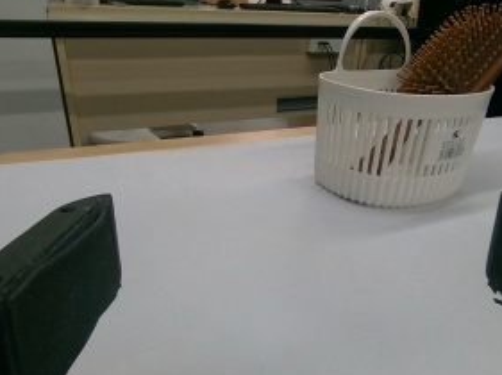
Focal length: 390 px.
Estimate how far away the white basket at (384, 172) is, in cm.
33.2
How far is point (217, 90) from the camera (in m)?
1.51
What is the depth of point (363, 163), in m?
0.33
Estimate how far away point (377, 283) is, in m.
0.25
